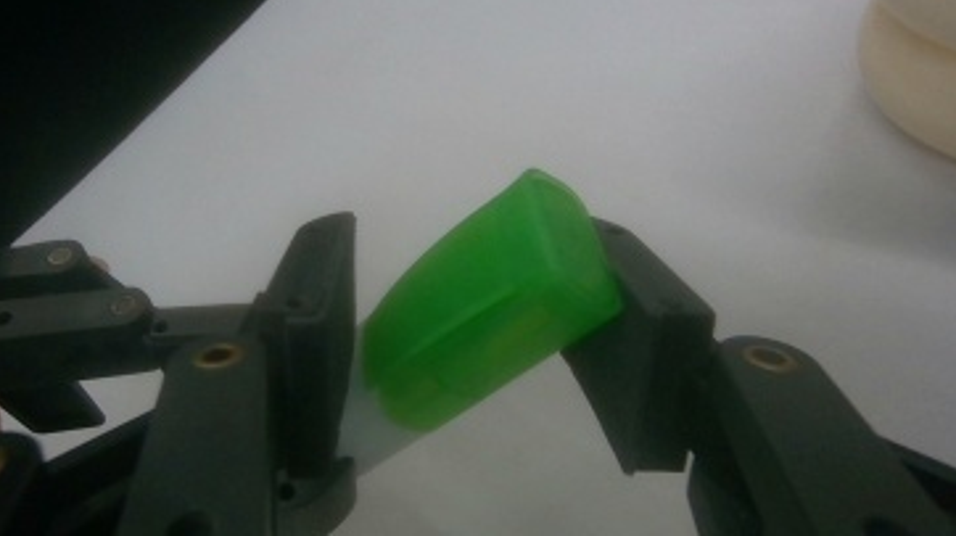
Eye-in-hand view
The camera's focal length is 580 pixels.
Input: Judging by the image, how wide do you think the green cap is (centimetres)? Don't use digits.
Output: two centimetres
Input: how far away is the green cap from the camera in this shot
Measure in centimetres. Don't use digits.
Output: eight centimetres
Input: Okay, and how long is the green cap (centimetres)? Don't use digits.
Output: four centimetres
